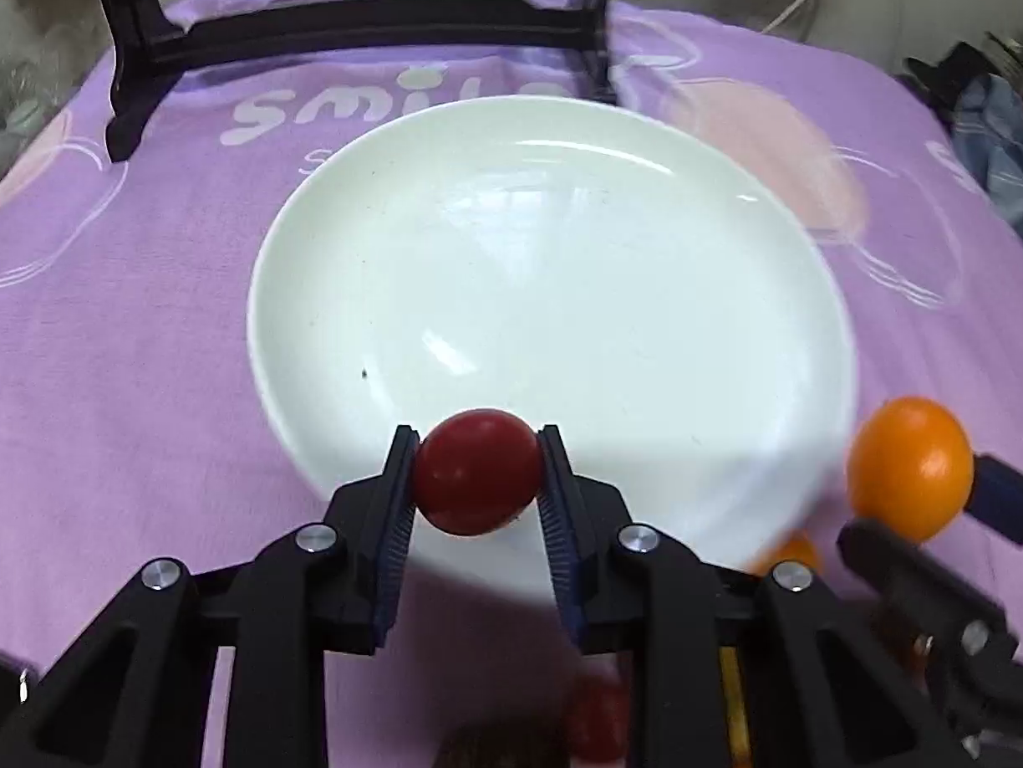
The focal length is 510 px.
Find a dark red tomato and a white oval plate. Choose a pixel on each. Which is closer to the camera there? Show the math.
Dark red tomato: pixel (480, 465), depth ≈ 10.2 cm
White oval plate: pixel (577, 265), depth ≈ 23.7 cm
Compare the depths: 10.2 < 23.7
Answer: dark red tomato
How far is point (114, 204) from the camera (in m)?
0.258
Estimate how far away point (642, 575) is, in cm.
6.9
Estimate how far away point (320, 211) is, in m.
0.224
